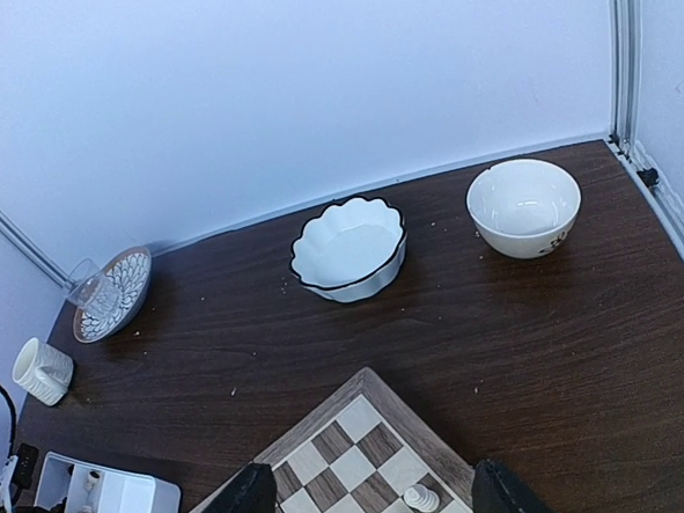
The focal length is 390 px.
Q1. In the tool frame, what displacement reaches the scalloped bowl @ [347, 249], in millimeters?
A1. The fingertips will meet the scalloped bowl @ [347, 249] after a gripper-frame move of 28 mm to the left, 79 mm down and 395 mm forward.

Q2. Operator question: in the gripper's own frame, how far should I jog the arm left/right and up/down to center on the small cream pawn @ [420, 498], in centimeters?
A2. The sideways and vertical offset from the gripper's axis to the small cream pawn @ [420, 498] is 3.7 cm to the right and 16.6 cm down.

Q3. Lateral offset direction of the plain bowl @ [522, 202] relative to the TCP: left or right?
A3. right

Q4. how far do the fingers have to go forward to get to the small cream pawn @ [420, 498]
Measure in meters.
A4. 0.106 m forward.

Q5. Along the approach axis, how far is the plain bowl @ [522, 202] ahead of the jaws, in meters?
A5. I'd say 0.347 m.

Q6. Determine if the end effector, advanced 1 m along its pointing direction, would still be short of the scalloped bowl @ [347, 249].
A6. No.

